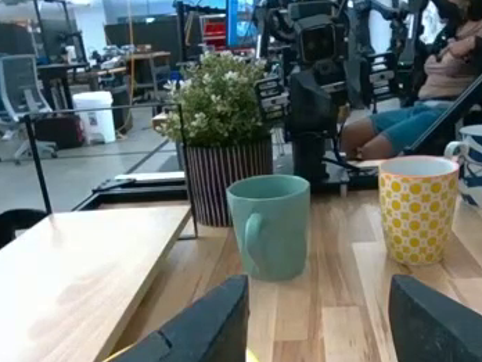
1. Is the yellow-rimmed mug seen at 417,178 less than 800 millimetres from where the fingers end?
Yes
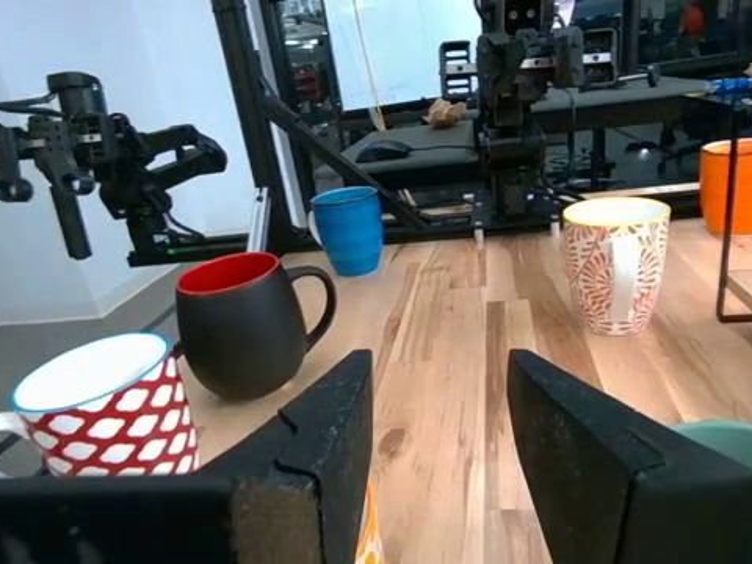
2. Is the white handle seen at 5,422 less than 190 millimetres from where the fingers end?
No
